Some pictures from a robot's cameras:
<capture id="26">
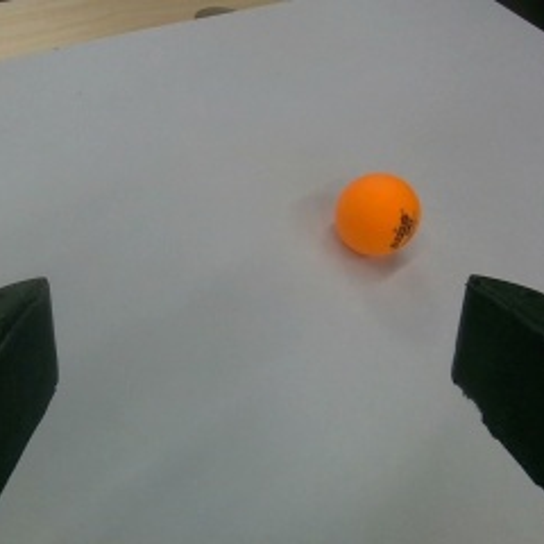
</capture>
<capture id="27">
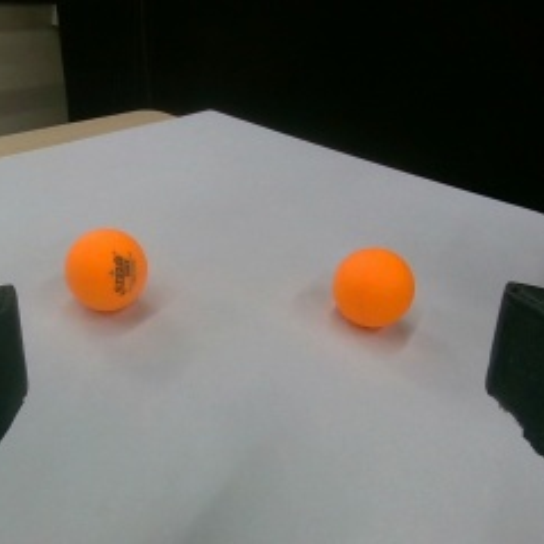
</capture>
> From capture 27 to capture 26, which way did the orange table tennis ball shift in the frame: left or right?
right
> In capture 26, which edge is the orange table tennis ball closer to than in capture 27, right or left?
right
